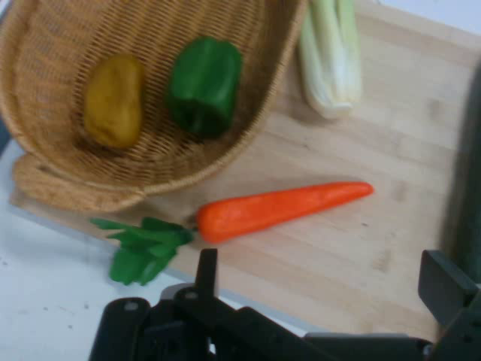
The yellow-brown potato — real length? 8.8 cm
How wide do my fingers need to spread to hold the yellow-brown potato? 5.3 cm
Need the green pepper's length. 9.8 cm
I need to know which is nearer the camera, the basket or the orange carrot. the basket
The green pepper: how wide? 6.4 cm
